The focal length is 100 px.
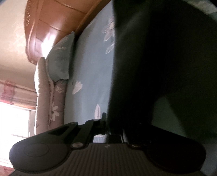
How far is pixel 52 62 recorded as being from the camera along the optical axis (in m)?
0.666

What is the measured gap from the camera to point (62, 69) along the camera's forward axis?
0.643 m

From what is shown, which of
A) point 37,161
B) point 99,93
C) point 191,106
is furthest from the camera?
point 99,93

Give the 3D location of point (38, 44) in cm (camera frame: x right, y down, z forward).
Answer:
(-79.7, -54.6, 86.9)

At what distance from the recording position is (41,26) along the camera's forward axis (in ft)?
2.125

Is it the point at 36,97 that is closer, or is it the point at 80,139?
the point at 80,139

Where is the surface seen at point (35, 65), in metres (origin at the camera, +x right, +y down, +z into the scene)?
(-1.262, -0.453, 1.420)

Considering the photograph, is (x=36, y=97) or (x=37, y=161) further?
(x=36, y=97)

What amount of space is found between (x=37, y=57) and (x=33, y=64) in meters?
0.443

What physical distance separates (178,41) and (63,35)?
92.9 cm

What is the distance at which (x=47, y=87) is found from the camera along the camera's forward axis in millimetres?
694

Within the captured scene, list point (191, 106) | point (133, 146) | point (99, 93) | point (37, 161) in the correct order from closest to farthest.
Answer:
1. point (37, 161)
2. point (133, 146)
3. point (191, 106)
4. point (99, 93)

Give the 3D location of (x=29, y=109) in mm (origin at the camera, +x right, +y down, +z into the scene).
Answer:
(-1624, 380, 1645)

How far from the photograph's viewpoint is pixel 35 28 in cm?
65.8

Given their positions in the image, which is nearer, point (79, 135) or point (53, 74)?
point (79, 135)

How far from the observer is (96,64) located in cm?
39.0

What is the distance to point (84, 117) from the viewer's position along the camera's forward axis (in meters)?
0.387

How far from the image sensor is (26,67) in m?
1.456

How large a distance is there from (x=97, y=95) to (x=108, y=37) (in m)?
0.227

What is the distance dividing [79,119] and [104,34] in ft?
1.288

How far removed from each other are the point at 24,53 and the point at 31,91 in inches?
36.07

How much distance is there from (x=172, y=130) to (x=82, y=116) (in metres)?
0.347

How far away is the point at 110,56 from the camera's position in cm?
31.9
